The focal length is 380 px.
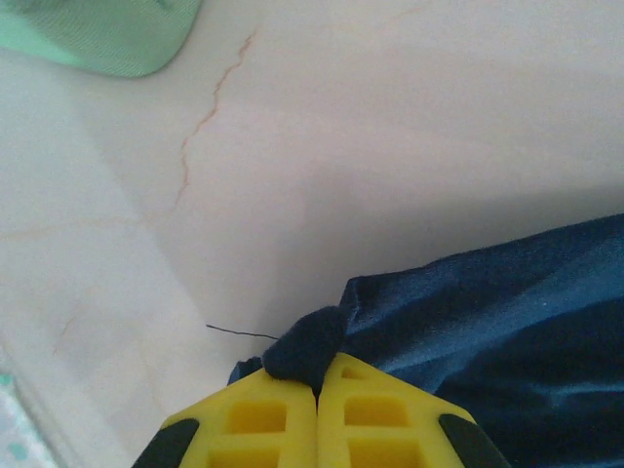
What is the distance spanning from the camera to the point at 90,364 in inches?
8.30

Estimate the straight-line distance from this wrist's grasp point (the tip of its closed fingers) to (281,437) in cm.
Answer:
3.4

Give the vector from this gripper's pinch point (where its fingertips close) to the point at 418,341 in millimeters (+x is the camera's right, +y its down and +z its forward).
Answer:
(49, 16, 87)

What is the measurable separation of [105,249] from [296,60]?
14.0 cm

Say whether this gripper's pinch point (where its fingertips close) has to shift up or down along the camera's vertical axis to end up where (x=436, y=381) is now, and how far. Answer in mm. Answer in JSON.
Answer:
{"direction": "down", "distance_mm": 41}

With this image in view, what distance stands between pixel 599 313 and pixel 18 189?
307 mm

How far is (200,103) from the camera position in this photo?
0.634 ft

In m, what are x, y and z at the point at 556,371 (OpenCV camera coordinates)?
(0.123, 0.070, 0.192)

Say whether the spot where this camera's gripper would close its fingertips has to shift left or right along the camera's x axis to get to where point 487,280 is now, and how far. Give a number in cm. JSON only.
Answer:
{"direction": "right", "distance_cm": 8.0}

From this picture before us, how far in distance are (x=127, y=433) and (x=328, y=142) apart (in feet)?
0.643

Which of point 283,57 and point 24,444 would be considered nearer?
point 283,57

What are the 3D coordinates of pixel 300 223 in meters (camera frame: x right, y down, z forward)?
(-0.006, -0.005, 0.198)

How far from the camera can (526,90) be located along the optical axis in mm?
188

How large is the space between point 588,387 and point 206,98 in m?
0.241

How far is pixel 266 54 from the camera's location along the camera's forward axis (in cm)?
19.0

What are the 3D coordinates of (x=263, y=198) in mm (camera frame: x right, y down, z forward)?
(-25, -18, 198)

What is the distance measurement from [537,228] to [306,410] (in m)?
0.177

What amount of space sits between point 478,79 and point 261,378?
0.178 m

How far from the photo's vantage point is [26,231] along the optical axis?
20.4cm

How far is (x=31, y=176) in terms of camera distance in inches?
7.88

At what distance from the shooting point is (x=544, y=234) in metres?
0.182

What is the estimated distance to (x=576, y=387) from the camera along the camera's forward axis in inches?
7.48

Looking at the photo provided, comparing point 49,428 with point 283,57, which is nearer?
point 283,57

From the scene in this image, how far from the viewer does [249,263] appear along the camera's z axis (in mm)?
202
